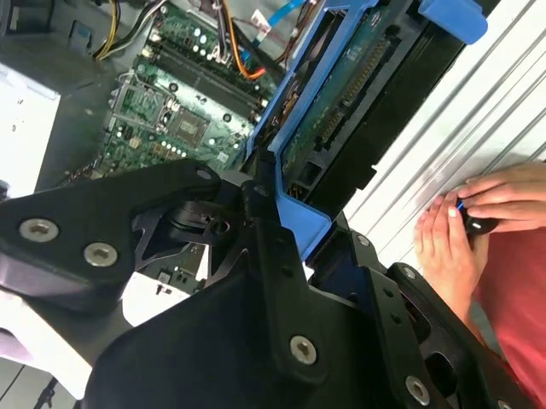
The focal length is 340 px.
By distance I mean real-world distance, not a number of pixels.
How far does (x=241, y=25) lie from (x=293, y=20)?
0.179 ft

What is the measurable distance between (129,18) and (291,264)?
1.370 feet

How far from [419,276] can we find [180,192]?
86 millimetres

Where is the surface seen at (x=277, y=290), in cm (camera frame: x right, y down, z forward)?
(0.1, 1.9, 7.3)

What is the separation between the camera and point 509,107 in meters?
0.440

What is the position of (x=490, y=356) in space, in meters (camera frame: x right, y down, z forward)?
(0.060, 0.042, 0.091)

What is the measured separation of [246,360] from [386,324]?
0.036 metres

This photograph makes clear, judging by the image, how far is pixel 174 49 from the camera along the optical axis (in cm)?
38.8

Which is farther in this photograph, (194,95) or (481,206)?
(481,206)

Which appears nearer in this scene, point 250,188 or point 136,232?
point 136,232

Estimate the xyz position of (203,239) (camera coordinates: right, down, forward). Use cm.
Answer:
(-2.2, 1.2, 10.8)

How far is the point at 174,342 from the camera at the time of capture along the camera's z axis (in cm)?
6.1

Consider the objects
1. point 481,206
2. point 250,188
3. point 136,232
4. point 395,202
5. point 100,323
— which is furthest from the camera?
point 395,202

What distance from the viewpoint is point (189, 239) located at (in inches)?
4.22

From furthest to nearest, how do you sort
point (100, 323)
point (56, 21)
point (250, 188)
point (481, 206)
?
point (481, 206) → point (56, 21) → point (250, 188) → point (100, 323)

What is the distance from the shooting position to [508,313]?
63.8 centimetres

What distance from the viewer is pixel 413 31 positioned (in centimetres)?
10.2

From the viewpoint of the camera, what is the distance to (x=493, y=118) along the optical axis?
1.466 ft

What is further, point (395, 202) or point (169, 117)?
point (395, 202)

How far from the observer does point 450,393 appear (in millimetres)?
88

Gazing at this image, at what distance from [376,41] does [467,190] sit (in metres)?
0.435

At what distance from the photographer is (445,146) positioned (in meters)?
0.468

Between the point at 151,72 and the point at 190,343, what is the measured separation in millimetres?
412
